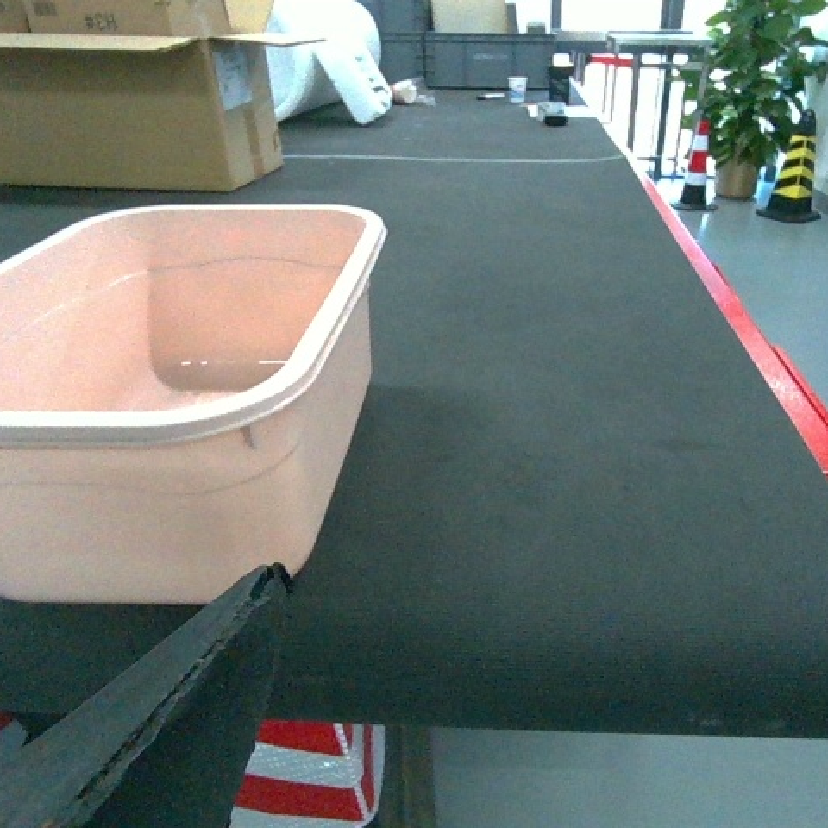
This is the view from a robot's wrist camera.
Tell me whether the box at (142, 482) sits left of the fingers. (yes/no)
Yes.
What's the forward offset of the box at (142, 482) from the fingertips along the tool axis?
The box at (142, 482): 7.2 inches.
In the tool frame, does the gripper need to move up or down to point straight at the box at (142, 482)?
The gripper should go down.
